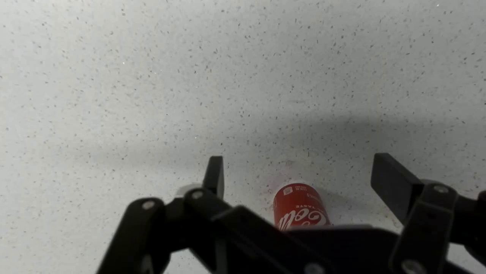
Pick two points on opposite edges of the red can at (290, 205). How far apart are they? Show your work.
Physical span: about 5.1 cm
Endpoints: (273, 208), (322, 202)
Apparent span = sqrt((322 - 273)^2 + (208 - 202)^2) = 49 px
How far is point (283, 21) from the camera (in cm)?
27.5
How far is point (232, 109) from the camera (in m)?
0.303
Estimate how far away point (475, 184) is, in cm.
31.4
